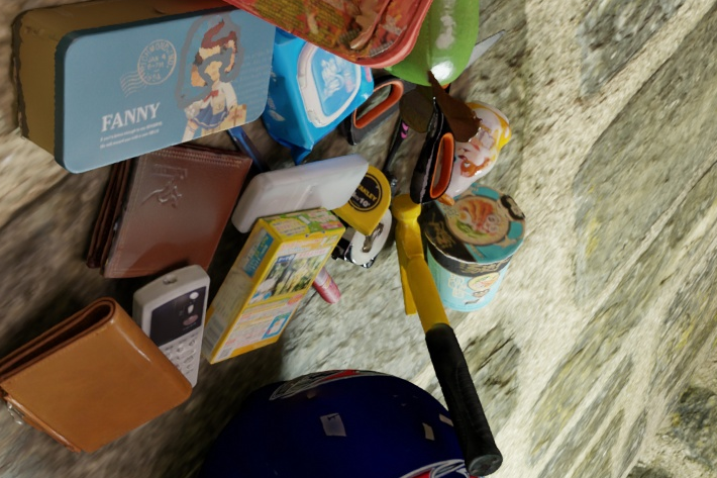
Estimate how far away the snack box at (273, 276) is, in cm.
77.6
